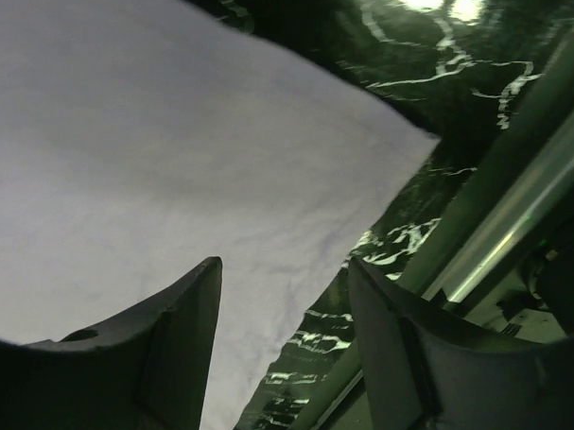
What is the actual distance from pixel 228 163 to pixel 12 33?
0.09 metres

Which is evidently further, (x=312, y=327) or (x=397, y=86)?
(x=312, y=327)

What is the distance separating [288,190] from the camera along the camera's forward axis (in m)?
0.19

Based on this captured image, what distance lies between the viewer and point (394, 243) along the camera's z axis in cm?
21.4

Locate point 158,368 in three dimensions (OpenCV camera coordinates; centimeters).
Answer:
(-2.8, 3.3, 7.9)

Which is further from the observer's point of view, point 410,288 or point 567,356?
point 410,288

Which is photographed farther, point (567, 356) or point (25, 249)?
point (25, 249)

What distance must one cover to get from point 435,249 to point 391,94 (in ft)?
0.38

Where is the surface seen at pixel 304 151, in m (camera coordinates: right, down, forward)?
(0.008, -0.029, 0.173)

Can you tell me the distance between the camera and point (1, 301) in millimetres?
242

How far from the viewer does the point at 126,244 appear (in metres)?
0.21

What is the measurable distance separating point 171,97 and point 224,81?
2.4cm

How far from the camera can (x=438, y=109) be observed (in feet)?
0.53

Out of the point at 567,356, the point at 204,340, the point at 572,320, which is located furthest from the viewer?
the point at 572,320

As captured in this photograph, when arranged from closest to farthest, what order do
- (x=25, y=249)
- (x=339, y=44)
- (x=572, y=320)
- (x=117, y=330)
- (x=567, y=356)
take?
(x=567, y=356) < (x=117, y=330) < (x=339, y=44) < (x=572, y=320) < (x=25, y=249)

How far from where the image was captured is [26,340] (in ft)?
0.89

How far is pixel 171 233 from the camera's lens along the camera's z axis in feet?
0.67

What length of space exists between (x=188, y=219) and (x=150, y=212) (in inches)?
0.78

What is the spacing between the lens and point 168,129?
0.541 feet

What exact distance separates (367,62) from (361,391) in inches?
11.67

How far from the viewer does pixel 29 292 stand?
0.24 m

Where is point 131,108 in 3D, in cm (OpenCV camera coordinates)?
(-6.6, -4.6, 15.8)

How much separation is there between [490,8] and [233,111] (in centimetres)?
10.6
